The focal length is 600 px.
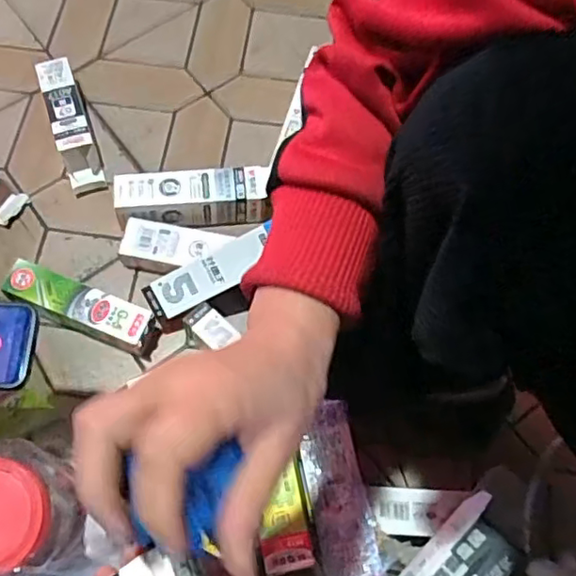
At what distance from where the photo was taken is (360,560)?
0.562 meters

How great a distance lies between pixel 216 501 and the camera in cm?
24.4

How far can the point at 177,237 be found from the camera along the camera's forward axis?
72.3 cm

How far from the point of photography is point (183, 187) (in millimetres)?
732

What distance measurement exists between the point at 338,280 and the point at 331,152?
7.3 centimetres

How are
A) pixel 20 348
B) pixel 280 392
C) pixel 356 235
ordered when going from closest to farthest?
pixel 280 392, pixel 356 235, pixel 20 348

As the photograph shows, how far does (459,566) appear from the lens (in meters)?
0.568

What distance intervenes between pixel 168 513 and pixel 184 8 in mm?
858

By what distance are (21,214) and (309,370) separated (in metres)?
0.600

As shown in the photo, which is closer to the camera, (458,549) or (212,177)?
(458,549)

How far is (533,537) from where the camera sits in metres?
0.580

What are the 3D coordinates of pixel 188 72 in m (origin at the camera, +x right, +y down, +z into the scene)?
(-0.146, -0.306, 0.863)

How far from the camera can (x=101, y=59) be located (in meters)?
0.862

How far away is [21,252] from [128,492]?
58.9 centimetres

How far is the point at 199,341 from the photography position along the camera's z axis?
0.684 m

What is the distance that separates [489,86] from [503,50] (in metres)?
0.015

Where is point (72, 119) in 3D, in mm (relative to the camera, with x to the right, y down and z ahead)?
(-282, -218, 768)

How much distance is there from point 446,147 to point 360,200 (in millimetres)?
53

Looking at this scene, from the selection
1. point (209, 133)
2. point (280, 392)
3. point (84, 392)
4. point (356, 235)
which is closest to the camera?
point (280, 392)

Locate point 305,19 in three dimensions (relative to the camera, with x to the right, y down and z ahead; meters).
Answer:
(0.020, -0.394, 0.911)

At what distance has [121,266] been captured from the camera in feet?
2.436

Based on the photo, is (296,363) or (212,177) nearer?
(296,363)

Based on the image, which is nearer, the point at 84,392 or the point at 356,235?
the point at 356,235
